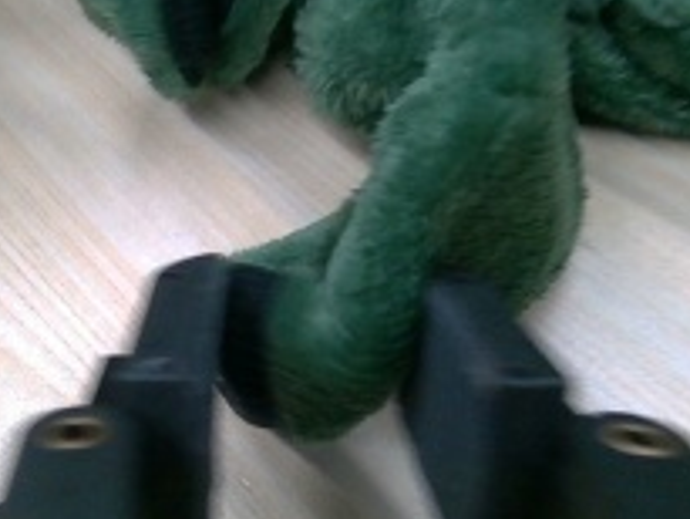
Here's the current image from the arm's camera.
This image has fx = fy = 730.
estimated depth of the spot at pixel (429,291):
0.09 metres
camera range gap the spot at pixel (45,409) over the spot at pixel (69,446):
0.08 metres
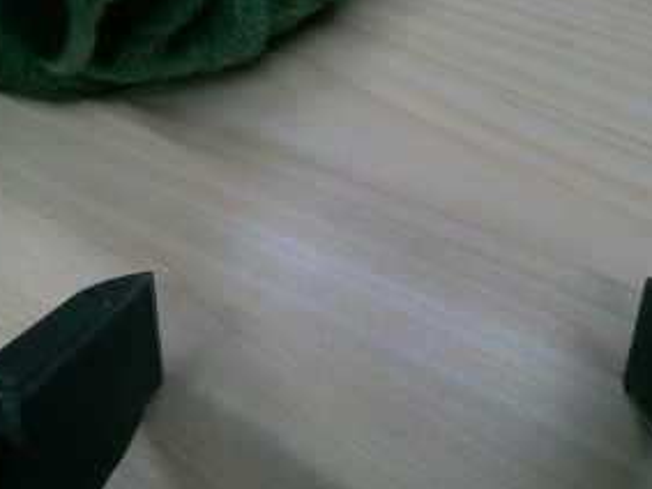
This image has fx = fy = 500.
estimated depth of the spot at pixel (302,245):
0.11 metres
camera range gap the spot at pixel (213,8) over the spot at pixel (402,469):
0.03 metres
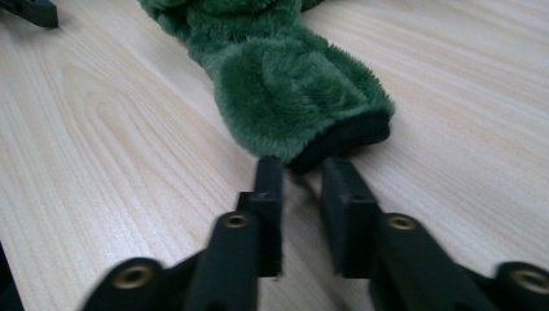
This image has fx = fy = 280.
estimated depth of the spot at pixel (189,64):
0.17 metres
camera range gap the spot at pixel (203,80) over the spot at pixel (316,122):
0.07 metres
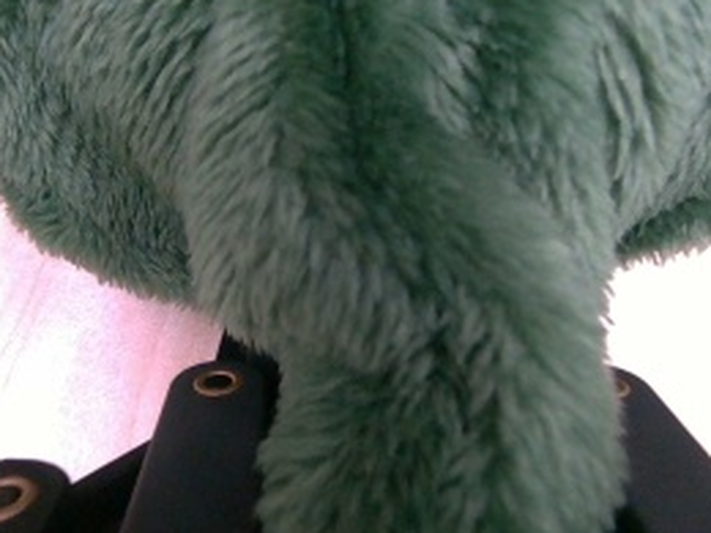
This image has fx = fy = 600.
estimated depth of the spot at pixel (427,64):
0.06 metres
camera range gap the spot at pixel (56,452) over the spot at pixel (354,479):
0.06 metres
